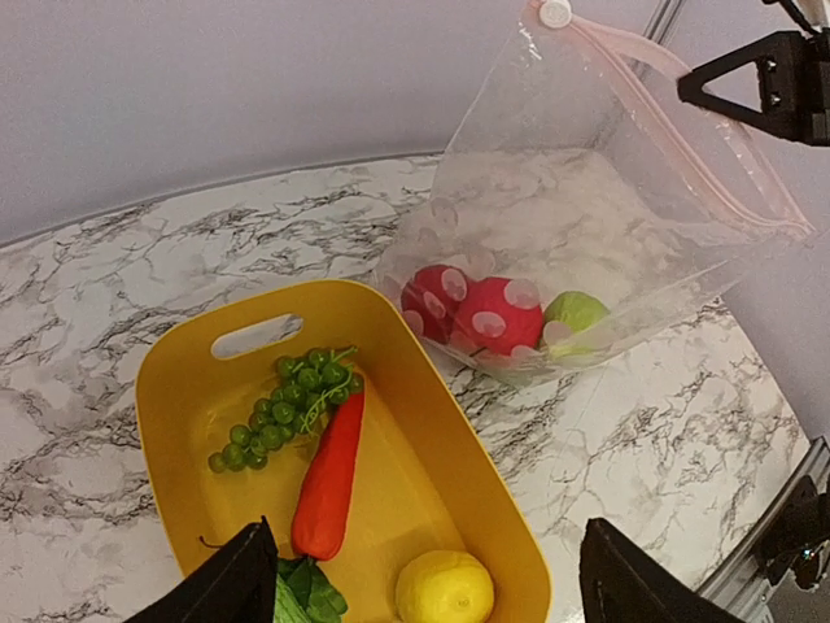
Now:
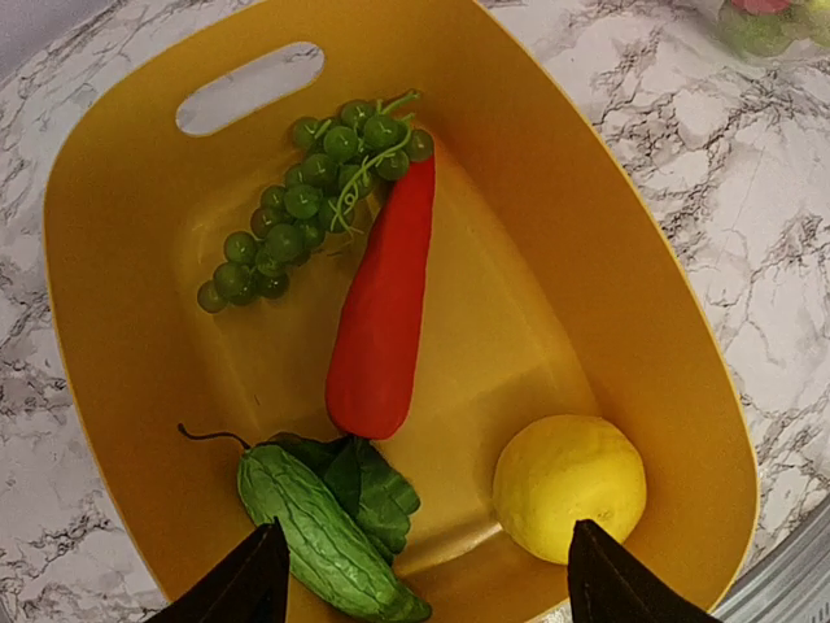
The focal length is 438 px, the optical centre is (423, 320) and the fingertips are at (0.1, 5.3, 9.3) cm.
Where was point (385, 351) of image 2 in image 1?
[330, 507]
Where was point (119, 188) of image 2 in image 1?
[170, 385]
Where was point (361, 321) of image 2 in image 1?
[315, 489]
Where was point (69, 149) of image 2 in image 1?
[148, 361]
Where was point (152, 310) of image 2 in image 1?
[181, 464]
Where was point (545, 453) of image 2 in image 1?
[425, 567]
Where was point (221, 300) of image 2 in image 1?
[223, 466]
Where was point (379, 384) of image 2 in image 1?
[325, 526]
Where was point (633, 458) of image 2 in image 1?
[480, 572]
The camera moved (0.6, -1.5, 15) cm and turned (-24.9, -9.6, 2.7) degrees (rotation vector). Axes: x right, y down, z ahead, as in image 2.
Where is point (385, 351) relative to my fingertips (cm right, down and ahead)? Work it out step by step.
In image 1: (330, 507)
Lens distortion: too large to triangulate
Depth ≈ 20.3 cm
Right of the camera = (x - centre x) * depth / focal length = (385 - 423) * 20.3 / 438 = -1.8 cm
Down from the camera = (y - centre y) * depth / focal length = (351 - 320) * 20.3 / 438 = 1.4 cm
Offset = (right, down, depth) - fingertips = (-1.8, 1.4, 20.3) - (0.1, 5.3, 9.3) = (-1.9, -3.9, 11.0) cm
Between the fingers? no
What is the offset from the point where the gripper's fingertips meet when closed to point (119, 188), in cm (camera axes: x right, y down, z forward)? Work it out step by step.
In image 1: (170, 385)
Lens distortion: too large to triangulate
Depth ≈ 17.5 cm
Right of the camera ≈ -15.1 cm
Down from the camera ≈ -6.5 cm
Offset = (right, down, depth) - fingertips = (-15.1, -6.5, 17.5) - (0.1, 5.3, 9.3) = (-15.2, -11.8, 8.2) cm
Between the fingers? no
